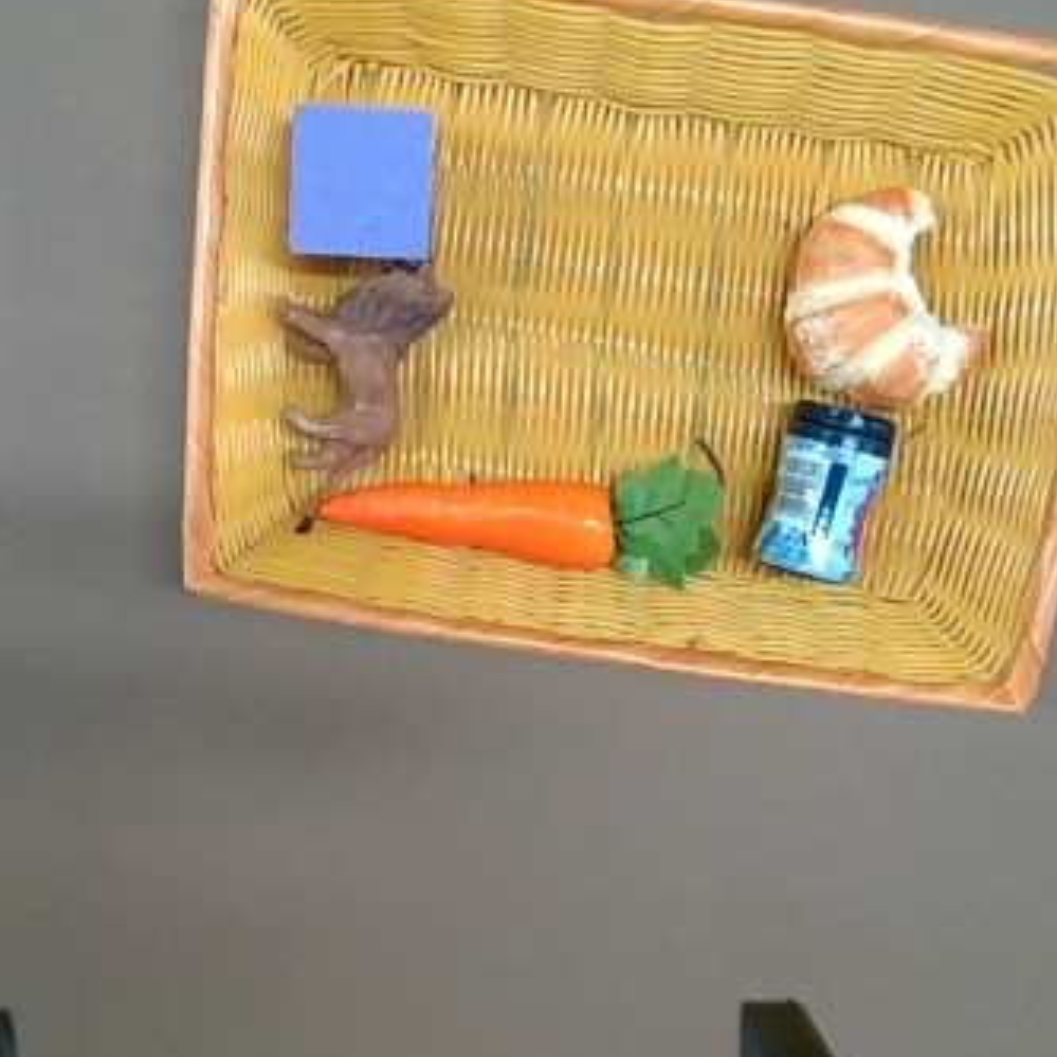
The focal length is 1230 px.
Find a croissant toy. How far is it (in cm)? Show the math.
Position in the image: (871, 341)
Opposite edges: (835, 211), (912, 405)
Apparent span = √((912 - 835)² + (405 - 211)²) = 209 px
True span ≈ 9.4 cm
Depth = focal length · true span / apparent span = 1230 · 9.4 / 209 = 55.3 cm
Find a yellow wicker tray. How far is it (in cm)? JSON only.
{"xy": [642, 141], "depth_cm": 57.6}
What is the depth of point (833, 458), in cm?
55.5
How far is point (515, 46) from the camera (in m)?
0.541
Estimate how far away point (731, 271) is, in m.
0.586
